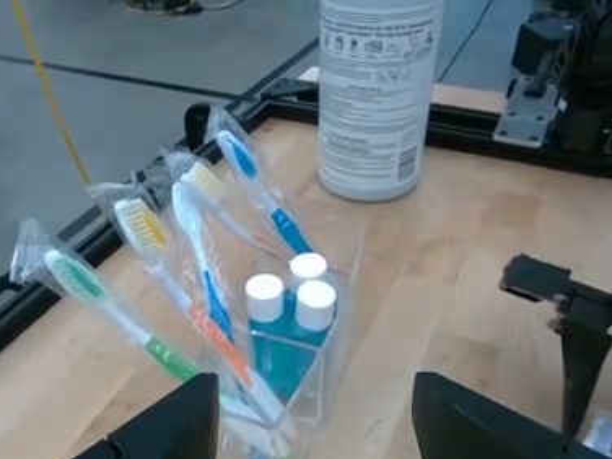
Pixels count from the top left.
If the arms must not cross, with one working from the image's left and the other from its right, which object goes to the left arm, the white cap at x=316, y=293 or the blue-bristled toothbrush at x=186, y=212?
[1] the blue-bristled toothbrush
[2] the white cap
1
If this picture were rotated 90 degrees clockwise, which of the white cap at x=316, y=293 or the blue-bristled toothbrush at x=186, y=212 would be further left?
[1] the white cap
[2] the blue-bristled toothbrush
1
If the blue-bristled toothbrush at x=186, y=212 and the green-bristled toothbrush at x=74, y=275 got mixed up and traded places, where would the green-bristled toothbrush at x=74, y=275 sit relative to the blue-bristled toothbrush at x=186, y=212 afterward, left or right?
[1] left
[2] right
2
To move the white cap at x=316, y=293 onto the spot of the green-bristled toothbrush at x=74, y=275 by the shortest path, which way does it go in the image, left or right?
[1] right
[2] left
2
